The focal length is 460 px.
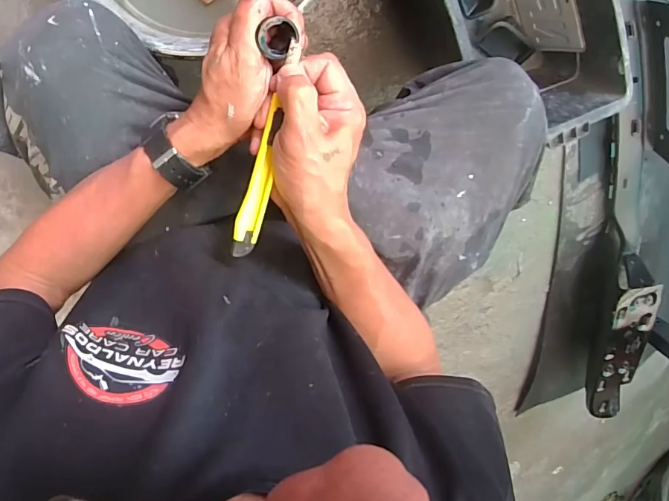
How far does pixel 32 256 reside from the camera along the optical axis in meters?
0.312

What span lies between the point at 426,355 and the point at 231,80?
0.301 metres

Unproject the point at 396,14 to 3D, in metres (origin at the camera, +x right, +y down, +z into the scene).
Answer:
(0.127, -0.371, 0.677)

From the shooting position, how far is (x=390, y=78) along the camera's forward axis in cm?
73.9

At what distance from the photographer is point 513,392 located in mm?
1151

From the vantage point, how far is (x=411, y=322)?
41.5 cm

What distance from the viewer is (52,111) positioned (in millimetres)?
295

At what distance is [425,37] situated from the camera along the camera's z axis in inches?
26.35

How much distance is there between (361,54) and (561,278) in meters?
0.688

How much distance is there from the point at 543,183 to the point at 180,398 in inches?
34.53

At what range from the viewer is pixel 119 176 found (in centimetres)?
32.0

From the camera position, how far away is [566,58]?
711 millimetres

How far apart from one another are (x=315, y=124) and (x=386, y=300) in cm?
17.0

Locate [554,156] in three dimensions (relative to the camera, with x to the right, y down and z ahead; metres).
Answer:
(0.482, -0.174, 0.877)

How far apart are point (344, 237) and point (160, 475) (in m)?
0.211

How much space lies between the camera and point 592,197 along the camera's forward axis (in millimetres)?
905

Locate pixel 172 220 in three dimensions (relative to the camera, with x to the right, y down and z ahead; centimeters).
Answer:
(-15.1, -2.7, 40.6)

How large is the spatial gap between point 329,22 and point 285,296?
512 millimetres

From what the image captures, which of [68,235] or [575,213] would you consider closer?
[68,235]

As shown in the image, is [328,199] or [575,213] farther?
[575,213]

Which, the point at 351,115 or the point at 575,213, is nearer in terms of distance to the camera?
the point at 351,115
